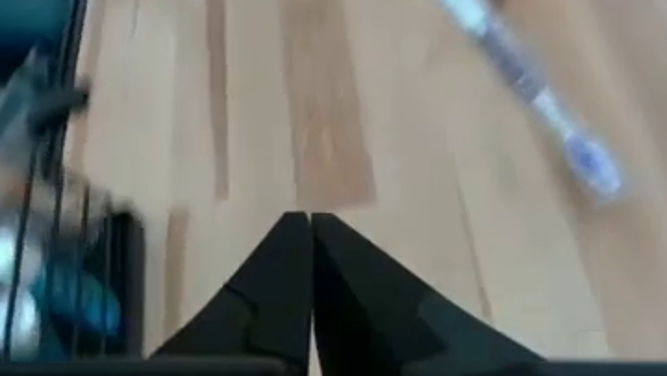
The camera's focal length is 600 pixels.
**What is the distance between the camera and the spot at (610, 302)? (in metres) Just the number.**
0.283

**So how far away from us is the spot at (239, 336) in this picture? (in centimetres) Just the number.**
6.4

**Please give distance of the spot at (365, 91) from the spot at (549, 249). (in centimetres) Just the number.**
13.9

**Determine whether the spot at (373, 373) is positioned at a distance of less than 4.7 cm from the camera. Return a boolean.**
false

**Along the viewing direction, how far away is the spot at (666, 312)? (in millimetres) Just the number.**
275

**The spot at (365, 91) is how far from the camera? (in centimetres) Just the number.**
37.3

